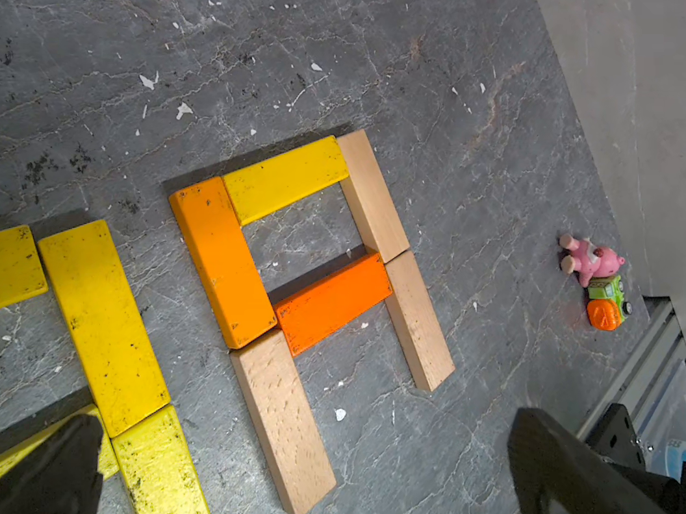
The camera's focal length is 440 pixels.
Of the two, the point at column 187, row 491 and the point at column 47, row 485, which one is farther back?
the point at column 187, row 491

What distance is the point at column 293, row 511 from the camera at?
252 mm

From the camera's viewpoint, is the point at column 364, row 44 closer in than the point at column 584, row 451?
no

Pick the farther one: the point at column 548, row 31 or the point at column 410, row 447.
the point at column 548, row 31

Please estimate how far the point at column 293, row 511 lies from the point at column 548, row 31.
568 mm

